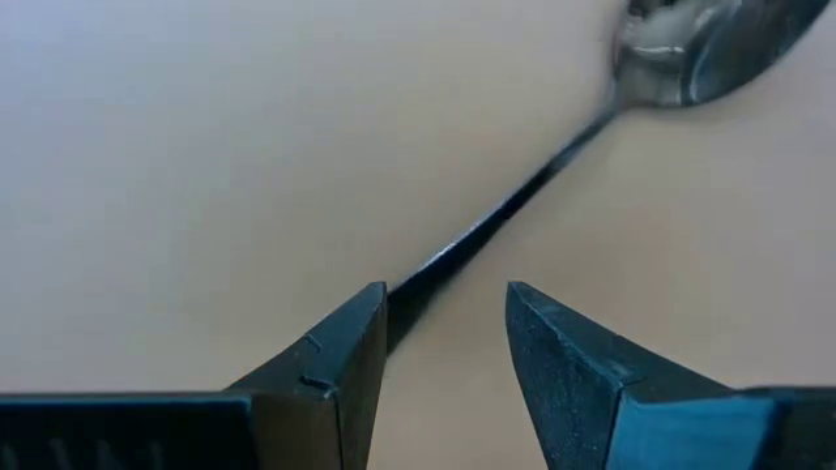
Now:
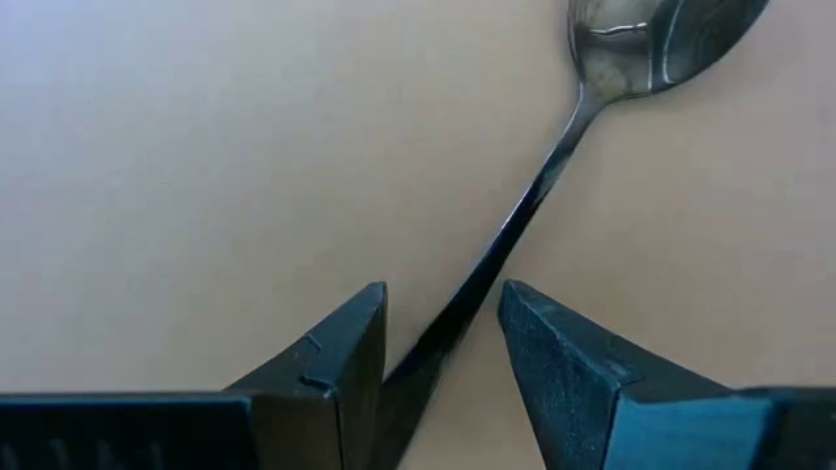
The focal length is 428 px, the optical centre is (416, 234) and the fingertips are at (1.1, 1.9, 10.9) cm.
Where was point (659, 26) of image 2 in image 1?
[692, 52]
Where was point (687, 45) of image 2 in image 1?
[719, 68]
